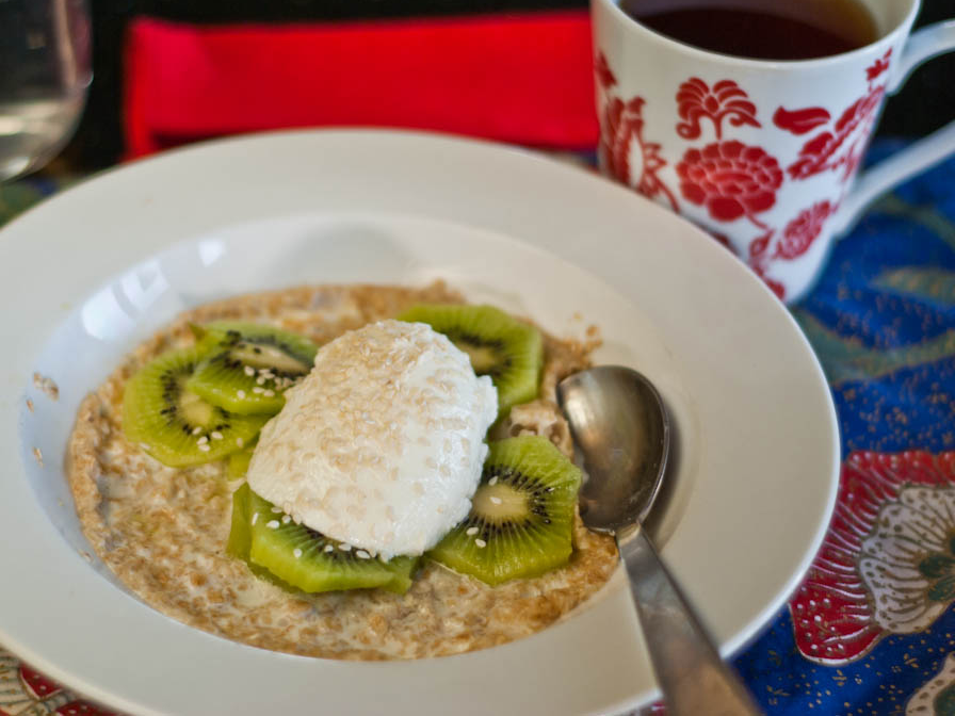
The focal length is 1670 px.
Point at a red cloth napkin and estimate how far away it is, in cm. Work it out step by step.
Location: (362, 78)
Edges: (127, 81), (592, 75)
Span in the image = √((592 − 127)² + (81 − 75)²) = 465 px
True span ≈ 15.5 cm
Distance from the camera = focal length × true span / span in the image = 1670 × 15.5 / 465 = 55.7 cm
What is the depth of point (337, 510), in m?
0.387
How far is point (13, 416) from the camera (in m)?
0.402
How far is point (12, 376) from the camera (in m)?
0.411
